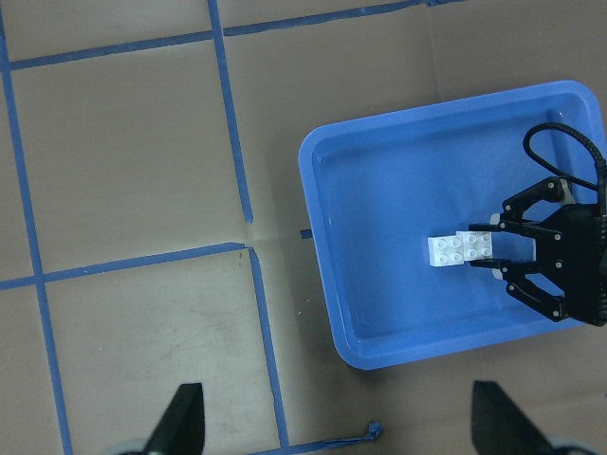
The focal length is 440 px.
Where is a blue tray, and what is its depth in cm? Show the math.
Location: (396, 179)
Endpoints: (442, 103), (490, 343)
Span in pixels = sqrt((490 - 442)**2 + (343 - 103)**2) = 245 px
Real span ~ 26.5 cm
Distance = focal length * real span / span in pixels = 440 * 26.5 / 245 = 47.6 cm
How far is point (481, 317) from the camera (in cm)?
50.2
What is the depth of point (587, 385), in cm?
50.7
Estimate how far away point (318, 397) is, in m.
0.497
